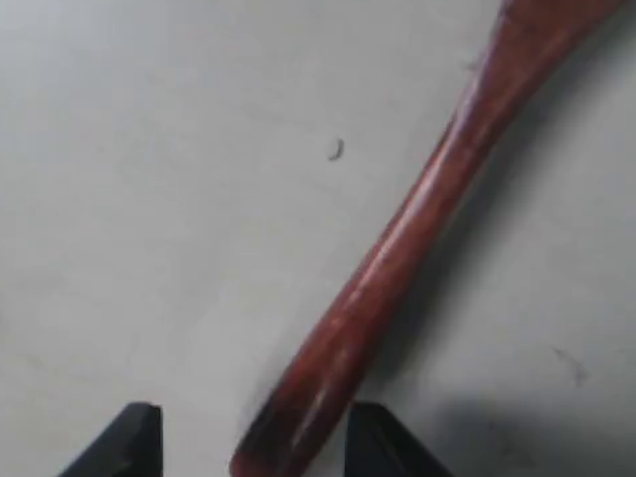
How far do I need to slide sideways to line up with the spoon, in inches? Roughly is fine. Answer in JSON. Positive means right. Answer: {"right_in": 2}
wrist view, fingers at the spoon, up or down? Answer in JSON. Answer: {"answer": "up"}
